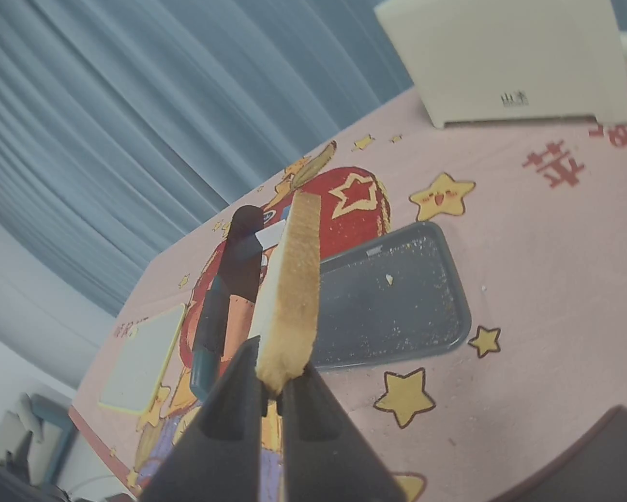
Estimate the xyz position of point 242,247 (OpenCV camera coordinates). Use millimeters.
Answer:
(-90, -4, 310)

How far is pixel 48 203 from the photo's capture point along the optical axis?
130.6 cm

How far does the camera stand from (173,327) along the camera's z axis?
1.220ft

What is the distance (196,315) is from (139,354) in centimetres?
16.9

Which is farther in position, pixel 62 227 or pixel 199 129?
pixel 62 227

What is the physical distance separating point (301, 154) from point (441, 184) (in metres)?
0.880

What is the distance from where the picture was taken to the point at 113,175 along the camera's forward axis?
111.5cm

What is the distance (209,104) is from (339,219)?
91.7 cm

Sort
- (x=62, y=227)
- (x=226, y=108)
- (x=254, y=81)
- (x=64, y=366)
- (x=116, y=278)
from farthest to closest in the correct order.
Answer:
1. (x=64, y=366)
2. (x=116, y=278)
3. (x=62, y=227)
4. (x=226, y=108)
5. (x=254, y=81)

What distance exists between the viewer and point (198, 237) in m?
0.614

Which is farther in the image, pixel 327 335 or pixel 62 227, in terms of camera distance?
pixel 62 227

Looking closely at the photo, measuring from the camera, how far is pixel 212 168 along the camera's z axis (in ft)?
3.451

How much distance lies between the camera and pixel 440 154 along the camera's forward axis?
0.253 metres

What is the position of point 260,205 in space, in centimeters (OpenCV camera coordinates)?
(-10.4, -9.0, 48.4)

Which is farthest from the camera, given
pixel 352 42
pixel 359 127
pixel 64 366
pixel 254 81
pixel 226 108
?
pixel 64 366

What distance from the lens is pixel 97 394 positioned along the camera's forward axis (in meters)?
0.392

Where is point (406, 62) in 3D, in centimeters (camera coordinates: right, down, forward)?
(10.8, -19.8, 22.2)

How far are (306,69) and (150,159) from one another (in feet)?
2.798

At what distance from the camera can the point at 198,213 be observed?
127.2 cm

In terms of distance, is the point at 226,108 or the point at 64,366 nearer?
the point at 226,108

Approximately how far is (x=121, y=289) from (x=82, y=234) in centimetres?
78.8

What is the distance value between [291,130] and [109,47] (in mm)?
902

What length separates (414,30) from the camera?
7.15 inches
